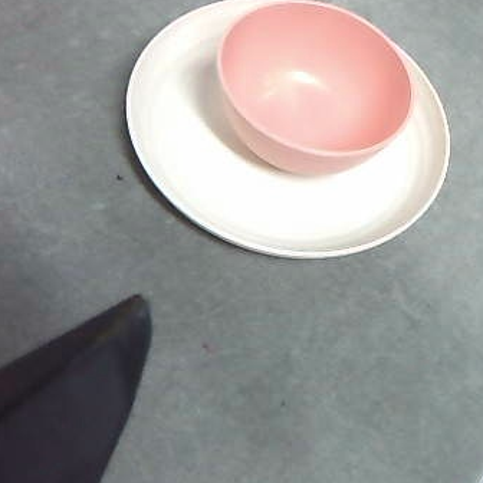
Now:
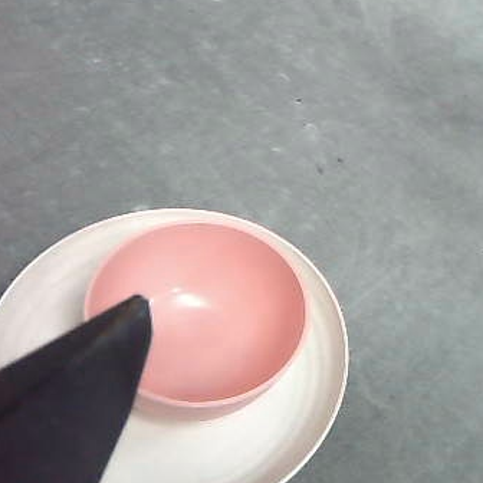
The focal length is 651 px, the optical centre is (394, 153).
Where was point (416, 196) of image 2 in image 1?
[457, 83]
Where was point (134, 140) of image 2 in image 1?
[140, 7]
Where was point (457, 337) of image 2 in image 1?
out of view
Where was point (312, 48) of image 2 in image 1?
out of view
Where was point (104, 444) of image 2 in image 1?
on the gripper
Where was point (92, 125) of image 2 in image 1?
out of view
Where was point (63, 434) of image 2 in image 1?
on the gripper
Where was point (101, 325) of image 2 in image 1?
on the gripper
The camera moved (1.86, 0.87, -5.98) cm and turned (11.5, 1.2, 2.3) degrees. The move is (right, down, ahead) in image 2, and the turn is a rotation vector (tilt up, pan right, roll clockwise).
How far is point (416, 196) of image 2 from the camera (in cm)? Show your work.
Match in image 1: (457, 83)
Lens distortion: small
Corrected for the turn = (457, 83) rotated by (-11.5, -1.2, -2.3) degrees = (443, 212)
Shift in x = 443 - 416 = 27 px
Pixels from centre = 443 - 394 = 49 px
Depth = (focal length × move right - pixels from centre × move ahead) / shift = (651 × 1.86 - 49 × (-5.98)) / 27 = (1210.86 - (-293.02)) / 27 = 1503.88 / 27 = 55.7 cm
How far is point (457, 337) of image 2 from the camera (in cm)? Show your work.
Match in image 1: out of view, so can't triangulate
Depth by eye ≈ 47.0 cm
